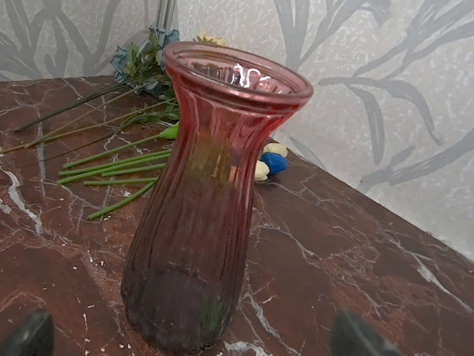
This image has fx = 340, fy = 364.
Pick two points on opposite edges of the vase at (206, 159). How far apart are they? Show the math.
Real size ≈ 22.8 cm
Edge pixels: (142, 336), (245, 52)
Size in the image = √((245 − 142)² + (336 − 52)²) = 302 px
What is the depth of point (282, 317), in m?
0.329
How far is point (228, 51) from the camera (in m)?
0.265
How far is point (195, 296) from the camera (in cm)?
25.2
